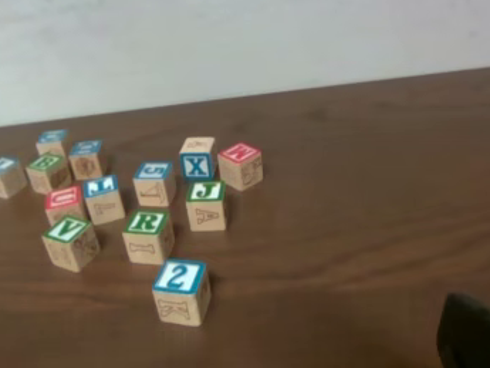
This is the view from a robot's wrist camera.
Give the straight-line distance between the block located at (183, 279) and the tool tip.
Answer:
About 206 mm.
